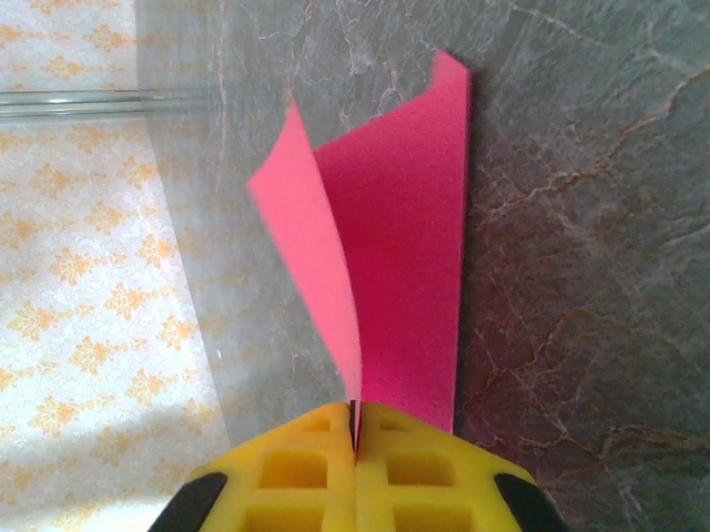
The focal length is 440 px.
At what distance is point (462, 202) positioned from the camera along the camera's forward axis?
0.114 m

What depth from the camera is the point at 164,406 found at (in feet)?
2.247

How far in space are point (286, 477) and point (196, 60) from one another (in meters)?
0.340

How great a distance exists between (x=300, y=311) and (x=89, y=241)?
597 mm

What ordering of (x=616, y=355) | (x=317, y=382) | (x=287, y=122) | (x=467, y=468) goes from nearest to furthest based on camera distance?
(x=467, y=468) < (x=616, y=355) < (x=287, y=122) < (x=317, y=382)

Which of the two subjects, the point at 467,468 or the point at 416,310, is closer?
the point at 467,468

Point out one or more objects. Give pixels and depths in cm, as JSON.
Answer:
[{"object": "pink paper", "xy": [405, 255], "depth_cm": 13.4}]

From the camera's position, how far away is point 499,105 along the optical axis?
3.91 inches

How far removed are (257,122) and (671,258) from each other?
21.4 centimetres

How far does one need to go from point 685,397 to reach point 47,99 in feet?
2.843

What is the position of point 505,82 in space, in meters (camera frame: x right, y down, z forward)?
(0.033, -0.040, 0.096)

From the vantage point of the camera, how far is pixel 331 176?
15.8 centimetres

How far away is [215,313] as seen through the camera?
0.508 metres

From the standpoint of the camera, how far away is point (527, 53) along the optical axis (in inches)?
3.56

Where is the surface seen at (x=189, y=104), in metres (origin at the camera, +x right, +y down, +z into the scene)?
(-0.154, -0.143, 0.390)

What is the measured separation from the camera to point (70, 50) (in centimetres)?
61.1

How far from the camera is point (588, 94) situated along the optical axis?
0.081 metres

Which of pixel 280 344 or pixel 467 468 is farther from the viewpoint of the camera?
pixel 280 344
